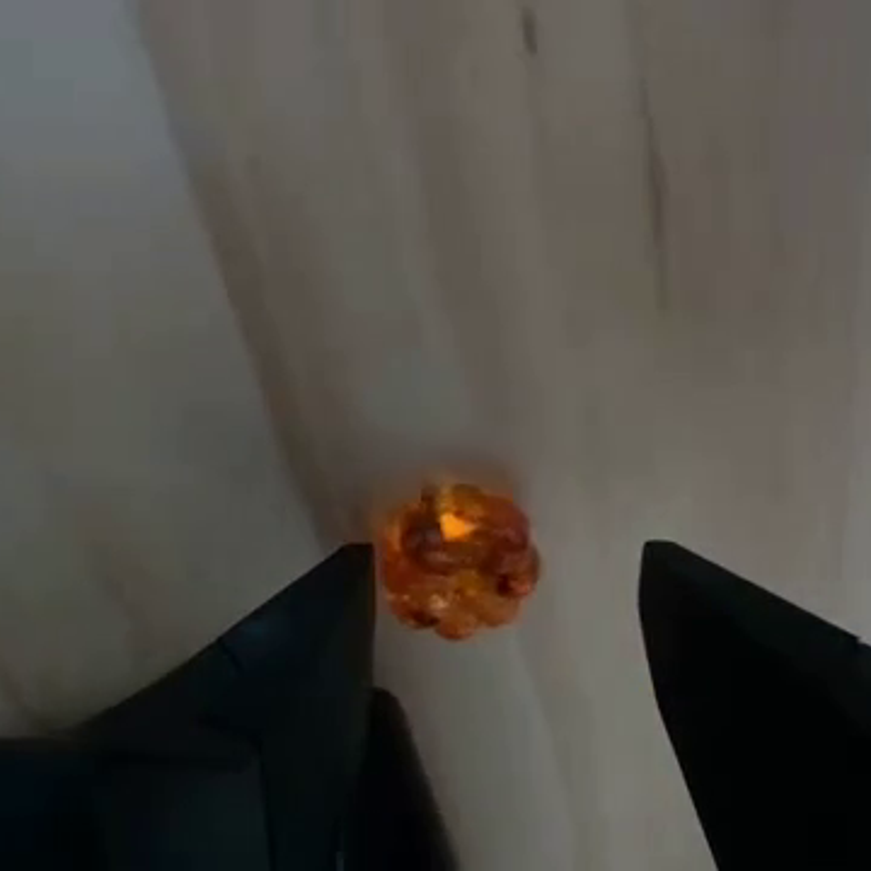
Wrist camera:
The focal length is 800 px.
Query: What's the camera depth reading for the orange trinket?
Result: Looks like 113 mm.
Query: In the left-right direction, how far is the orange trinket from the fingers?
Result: That's 5 mm left.
